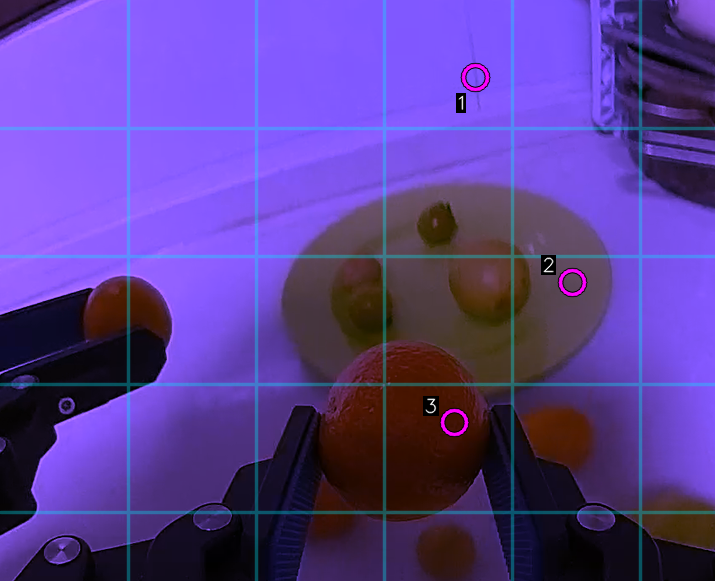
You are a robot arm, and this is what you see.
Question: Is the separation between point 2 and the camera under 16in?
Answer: yes

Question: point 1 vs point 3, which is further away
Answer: point 1

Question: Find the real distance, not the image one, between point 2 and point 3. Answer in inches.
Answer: ~10in

